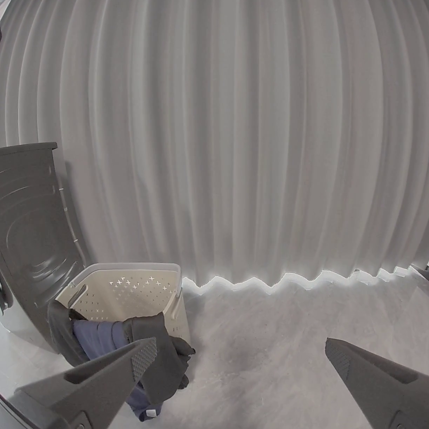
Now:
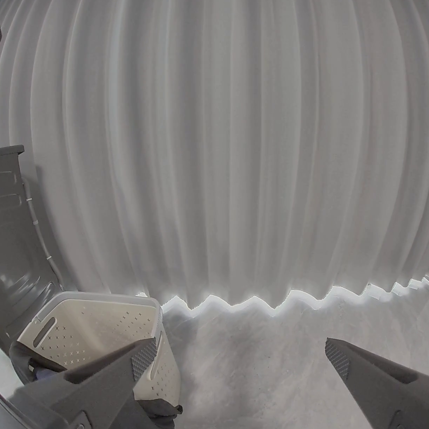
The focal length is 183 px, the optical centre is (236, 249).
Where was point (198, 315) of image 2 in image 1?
[205, 293]
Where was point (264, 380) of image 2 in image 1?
[262, 342]
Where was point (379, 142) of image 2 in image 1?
[358, 144]
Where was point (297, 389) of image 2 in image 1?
[290, 350]
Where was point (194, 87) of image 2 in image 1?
[205, 102]
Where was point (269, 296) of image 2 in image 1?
[266, 276]
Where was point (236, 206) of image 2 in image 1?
[239, 197]
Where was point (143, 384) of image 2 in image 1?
[169, 321]
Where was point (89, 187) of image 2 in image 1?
[114, 180]
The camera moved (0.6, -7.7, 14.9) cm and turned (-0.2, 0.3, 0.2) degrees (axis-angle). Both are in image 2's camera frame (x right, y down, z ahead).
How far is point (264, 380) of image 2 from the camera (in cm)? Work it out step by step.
In image 1: (262, 342)
Lens distortion: too large to triangulate
Estimated depth: about 55.1 cm
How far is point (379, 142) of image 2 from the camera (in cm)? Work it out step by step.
In image 1: (358, 144)
Lens distortion: too large to triangulate
Estimated depth: about 55.4 cm
